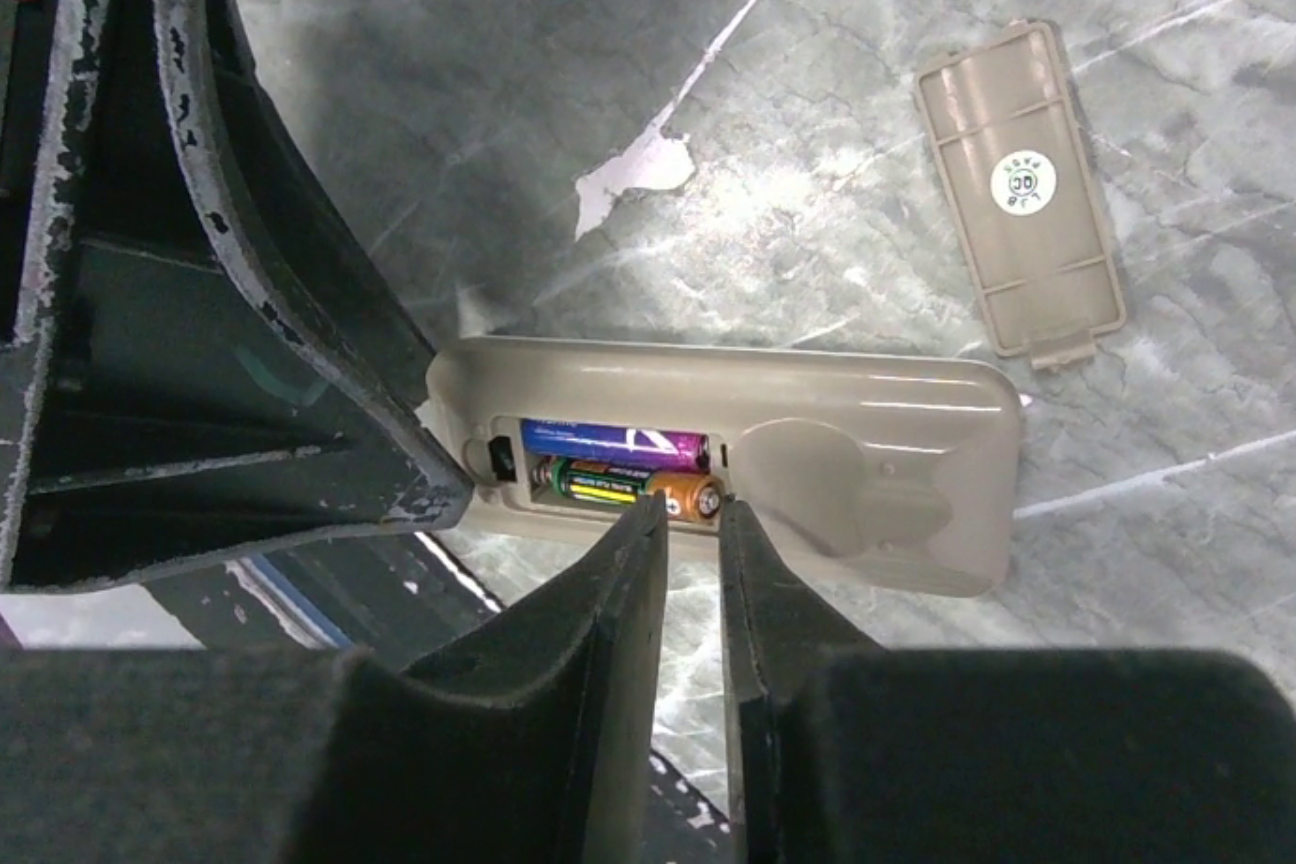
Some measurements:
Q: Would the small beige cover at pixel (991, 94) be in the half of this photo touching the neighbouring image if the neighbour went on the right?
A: Yes
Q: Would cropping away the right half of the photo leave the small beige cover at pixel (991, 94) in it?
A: No
